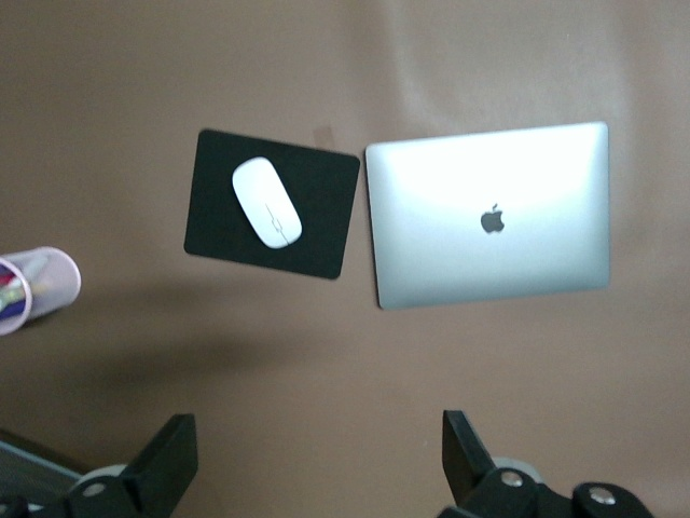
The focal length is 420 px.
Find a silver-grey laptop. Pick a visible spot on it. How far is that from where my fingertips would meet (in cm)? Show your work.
Where the fingertips would meet: pixel (322, 421), depth ≈ 16.4 cm
Silver-grey laptop: pixel (482, 216), depth ≈ 53.0 cm
Ahead = object depth - fingertip depth = 53.0 - 16.4 = 36.6 cm
Right of the fingertips ≈ 18.0 cm
Down from the fingertips ≈ -12.2 cm
Distance = √(ahead² + right² + down²) = √(36.6² + 18.0² + (-12.2)²) = 42.6 cm
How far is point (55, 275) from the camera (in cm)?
51.3
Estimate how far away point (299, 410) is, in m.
0.577
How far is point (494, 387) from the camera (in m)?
0.569
